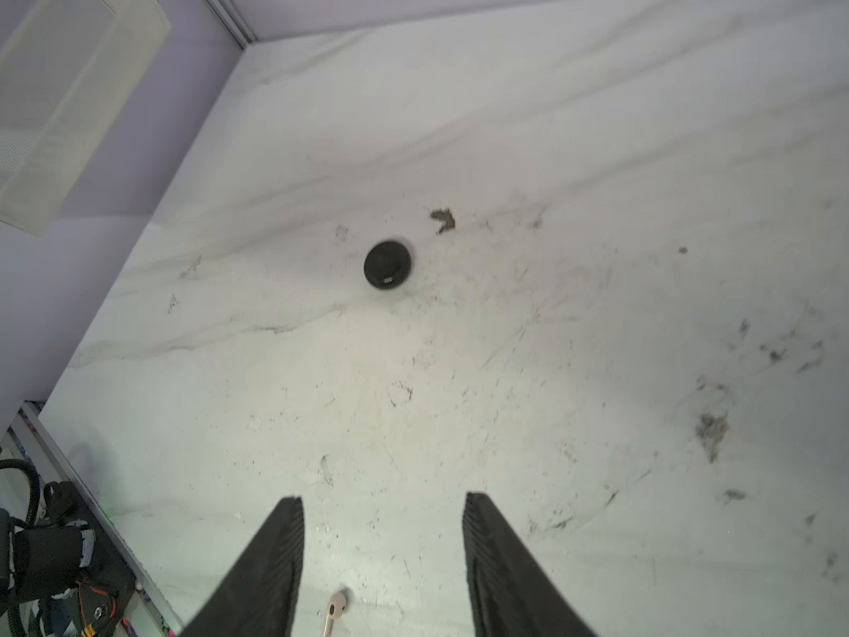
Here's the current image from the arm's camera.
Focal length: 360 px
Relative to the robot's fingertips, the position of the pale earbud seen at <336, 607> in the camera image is lower.
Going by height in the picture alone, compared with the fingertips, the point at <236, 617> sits lower.
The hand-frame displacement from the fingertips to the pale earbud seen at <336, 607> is 34 mm to the left, 229 mm down and 90 mm forward.
